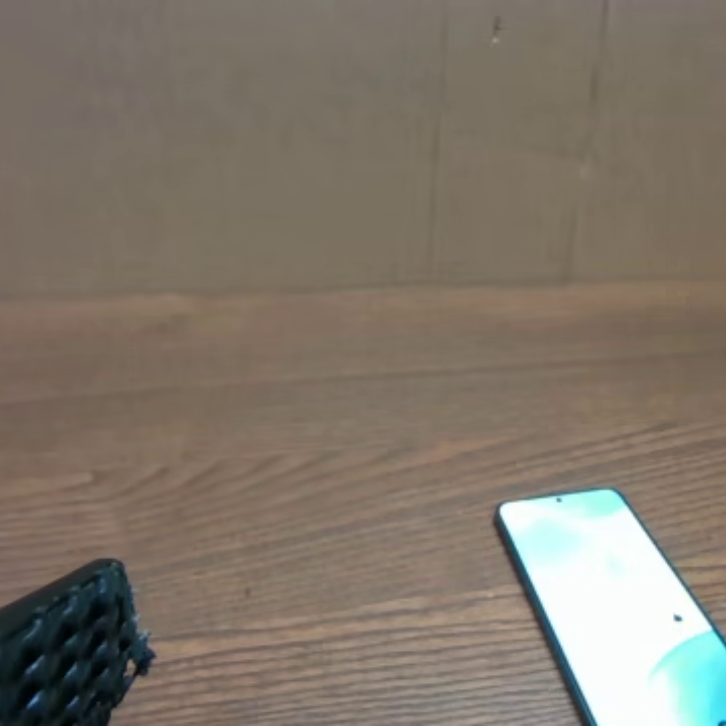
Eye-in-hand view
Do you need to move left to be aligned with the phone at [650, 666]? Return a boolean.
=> False
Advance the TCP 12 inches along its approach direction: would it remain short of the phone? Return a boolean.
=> False
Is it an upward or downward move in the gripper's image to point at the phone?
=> The answer is down.
